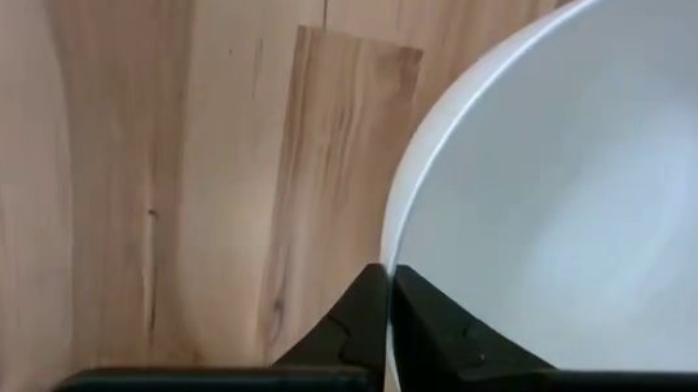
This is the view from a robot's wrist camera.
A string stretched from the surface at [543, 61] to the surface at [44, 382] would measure 0.21 m.
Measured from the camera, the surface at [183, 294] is 0.16 m away.
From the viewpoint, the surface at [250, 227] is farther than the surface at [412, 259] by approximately 0.04 m.
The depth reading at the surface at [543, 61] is 0.11 m.
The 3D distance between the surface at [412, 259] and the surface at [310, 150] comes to 0.06 m.
